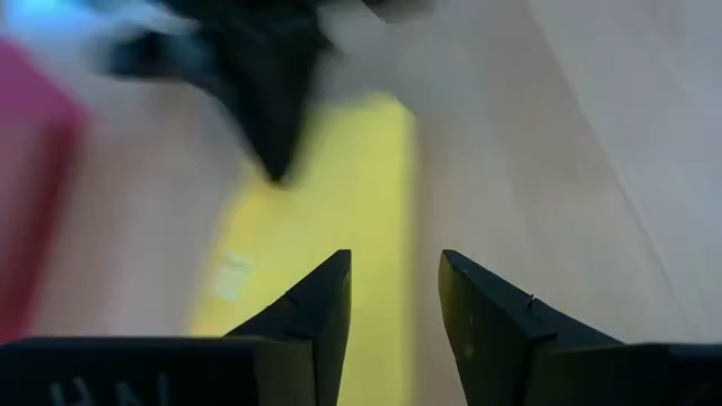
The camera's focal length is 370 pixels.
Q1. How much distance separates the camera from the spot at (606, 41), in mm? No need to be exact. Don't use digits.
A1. two hundred eight millimetres

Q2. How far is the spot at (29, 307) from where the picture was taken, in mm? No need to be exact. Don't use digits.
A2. two hundred twenty-two millimetres

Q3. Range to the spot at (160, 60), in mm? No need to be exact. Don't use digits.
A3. two hundred six millimetres

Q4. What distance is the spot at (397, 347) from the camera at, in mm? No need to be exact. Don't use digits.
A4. one hundred sixty-eight millimetres

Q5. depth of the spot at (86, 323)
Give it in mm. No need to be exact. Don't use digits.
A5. two hundred twelve millimetres

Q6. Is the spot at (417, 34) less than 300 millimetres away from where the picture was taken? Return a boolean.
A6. true

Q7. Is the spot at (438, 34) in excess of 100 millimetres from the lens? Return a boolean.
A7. true

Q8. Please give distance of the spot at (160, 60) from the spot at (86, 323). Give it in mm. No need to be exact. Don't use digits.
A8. one hundred fifty-nine millimetres

